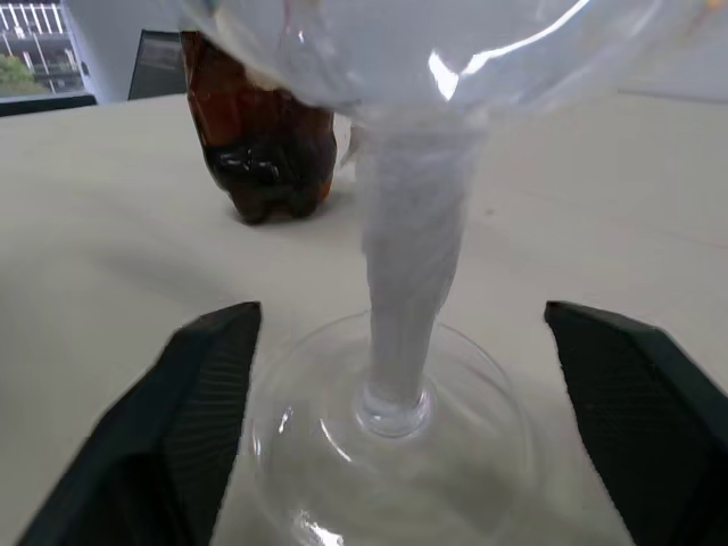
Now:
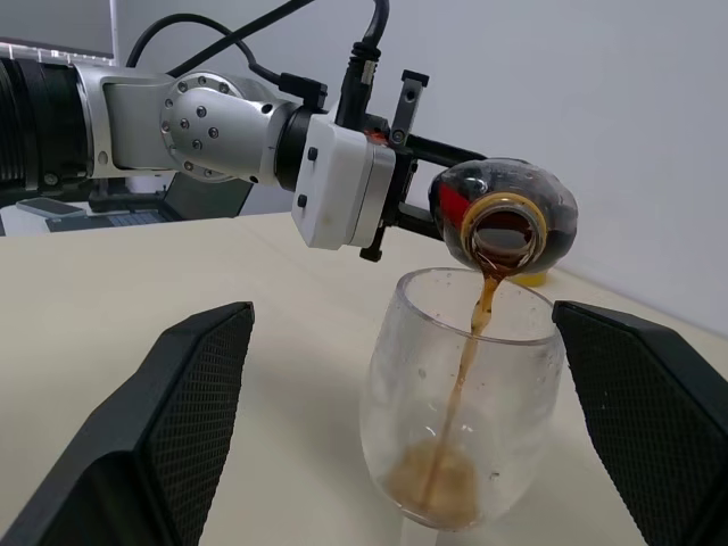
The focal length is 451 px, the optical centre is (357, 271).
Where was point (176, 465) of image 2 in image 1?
on the gripper
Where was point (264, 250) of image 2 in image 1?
hidden
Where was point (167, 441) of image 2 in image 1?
on the gripper
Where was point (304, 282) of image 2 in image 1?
hidden
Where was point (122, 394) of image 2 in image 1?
on the gripper
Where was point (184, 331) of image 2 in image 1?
on the gripper
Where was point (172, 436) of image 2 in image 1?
on the gripper
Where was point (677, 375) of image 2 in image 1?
on the gripper
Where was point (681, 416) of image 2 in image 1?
on the gripper
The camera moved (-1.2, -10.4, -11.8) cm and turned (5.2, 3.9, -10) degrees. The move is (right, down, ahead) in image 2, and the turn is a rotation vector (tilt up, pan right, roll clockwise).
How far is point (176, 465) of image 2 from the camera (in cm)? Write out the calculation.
Match in image 1: it moves with the camera, so can't triangulate
Depth by eye ≈ 6.3 cm
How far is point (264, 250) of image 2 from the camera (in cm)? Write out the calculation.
Match in image 1: hidden, so can't triangulate
Depth by eye ≈ 59.9 cm
